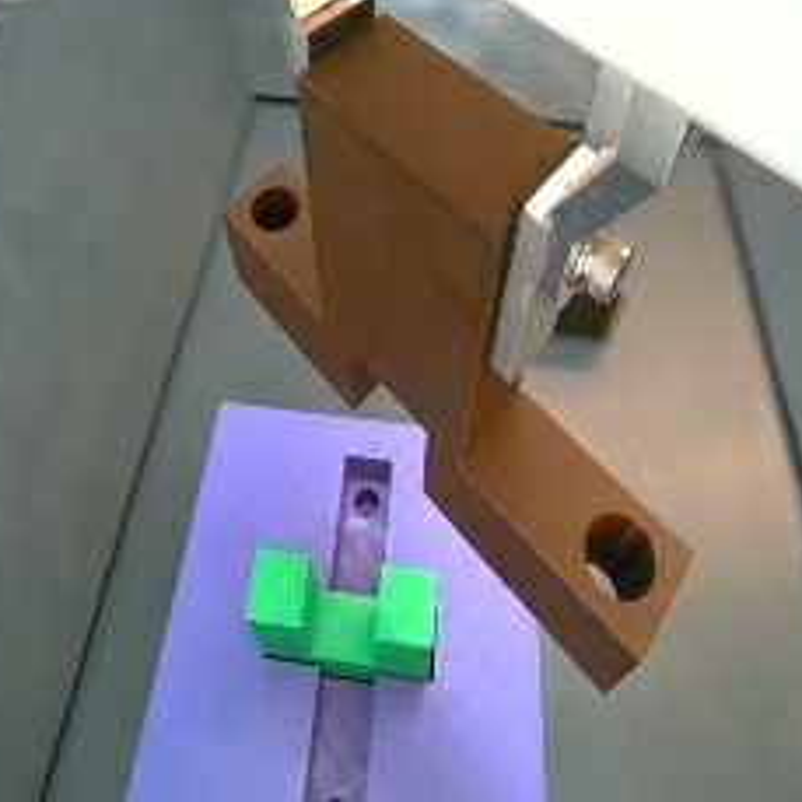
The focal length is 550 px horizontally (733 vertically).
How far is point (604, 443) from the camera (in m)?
0.457
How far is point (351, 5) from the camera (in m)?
0.147
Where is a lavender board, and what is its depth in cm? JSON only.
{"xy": [211, 625], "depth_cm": 34.0}
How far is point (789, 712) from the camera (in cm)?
36.5
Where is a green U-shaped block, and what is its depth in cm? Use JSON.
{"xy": [334, 614], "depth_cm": 33.3}
